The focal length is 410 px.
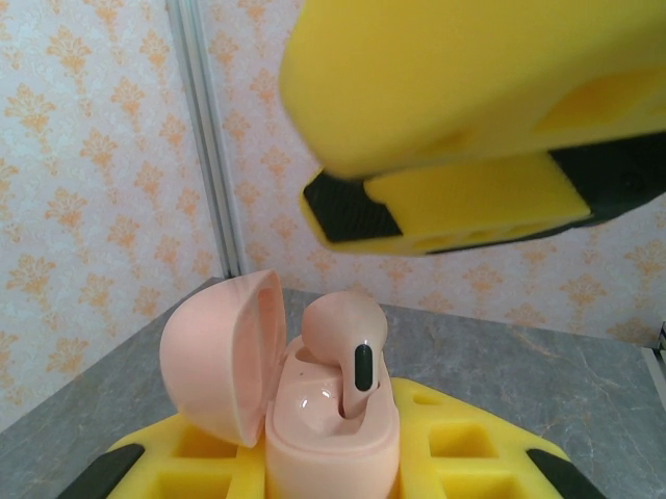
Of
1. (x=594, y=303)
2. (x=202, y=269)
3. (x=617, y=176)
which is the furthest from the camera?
(x=202, y=269)

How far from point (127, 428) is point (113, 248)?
0.856ft

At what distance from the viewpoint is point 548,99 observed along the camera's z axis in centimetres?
3.6

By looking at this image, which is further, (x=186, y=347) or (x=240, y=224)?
(x=240, y=224)

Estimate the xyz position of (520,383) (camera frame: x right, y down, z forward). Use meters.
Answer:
(0.233, 0.160, 0.491)

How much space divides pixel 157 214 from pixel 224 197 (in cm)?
13.7

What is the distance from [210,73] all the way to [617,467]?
2.485ft

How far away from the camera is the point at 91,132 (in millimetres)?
550

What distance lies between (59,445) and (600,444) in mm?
580

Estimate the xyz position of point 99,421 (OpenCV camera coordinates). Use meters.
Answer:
(-0.274, 0.205, 0.486)

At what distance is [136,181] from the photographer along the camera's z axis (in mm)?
627

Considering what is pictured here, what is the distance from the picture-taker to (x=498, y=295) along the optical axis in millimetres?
653

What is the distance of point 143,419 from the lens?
0.484 metres

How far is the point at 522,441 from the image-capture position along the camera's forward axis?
6.6 centimetres

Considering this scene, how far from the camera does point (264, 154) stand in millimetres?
718

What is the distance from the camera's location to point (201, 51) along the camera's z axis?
2.196 ft

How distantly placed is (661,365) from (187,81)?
80.7cm

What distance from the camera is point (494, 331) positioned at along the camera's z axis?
0.585 metres

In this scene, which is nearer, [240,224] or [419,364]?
[419,364]

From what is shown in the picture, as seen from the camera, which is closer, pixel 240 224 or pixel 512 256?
pixel 512 256

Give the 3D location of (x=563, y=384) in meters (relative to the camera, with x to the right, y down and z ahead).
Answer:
(0.281, 0.159, 0.484)

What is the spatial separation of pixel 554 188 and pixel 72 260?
23.69 inches

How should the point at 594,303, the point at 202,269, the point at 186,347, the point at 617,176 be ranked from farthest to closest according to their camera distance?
the point at 202,269 > the point at 594,303 > the point at 617,176 > the point at 186,347
